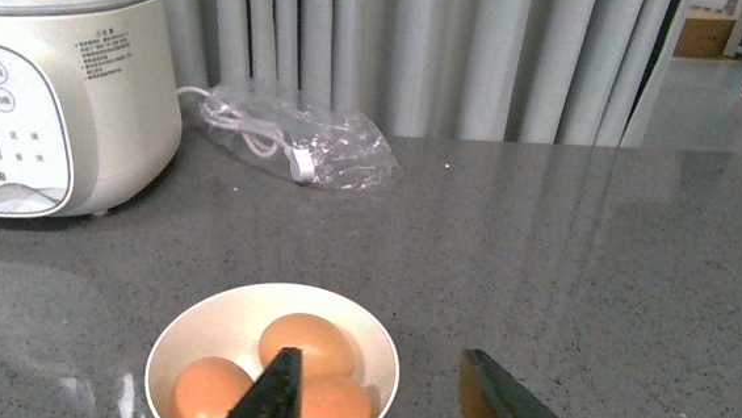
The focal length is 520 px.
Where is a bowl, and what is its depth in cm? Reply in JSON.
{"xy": [225, 325], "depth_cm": 28.7}
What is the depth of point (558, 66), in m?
0.602
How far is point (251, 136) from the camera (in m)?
0.565
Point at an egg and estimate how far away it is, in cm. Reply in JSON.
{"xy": [311, 334], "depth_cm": 26.9}
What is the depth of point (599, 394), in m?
0.298
